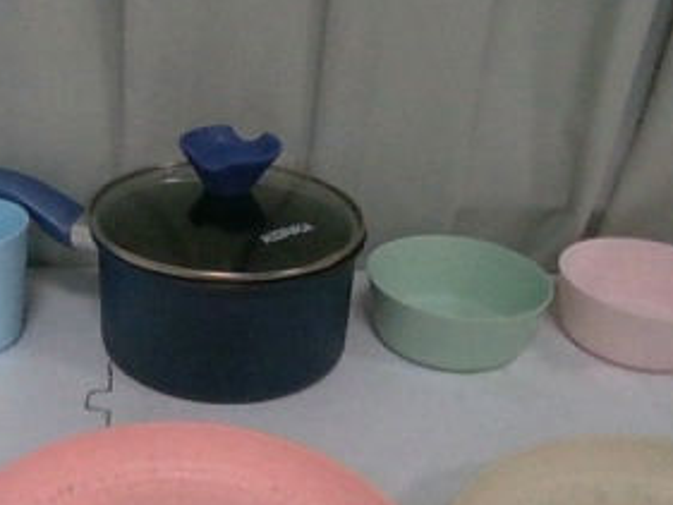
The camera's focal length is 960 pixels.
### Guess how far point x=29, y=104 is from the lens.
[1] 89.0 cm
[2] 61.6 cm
[2]

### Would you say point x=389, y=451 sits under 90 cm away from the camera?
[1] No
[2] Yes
[2]

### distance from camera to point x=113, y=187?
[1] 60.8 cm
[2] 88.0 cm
[1]

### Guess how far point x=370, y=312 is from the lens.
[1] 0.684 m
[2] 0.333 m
[1]

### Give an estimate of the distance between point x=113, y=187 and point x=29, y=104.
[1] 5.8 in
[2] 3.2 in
[2]

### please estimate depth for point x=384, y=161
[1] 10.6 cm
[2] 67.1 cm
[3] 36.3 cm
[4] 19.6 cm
[2]

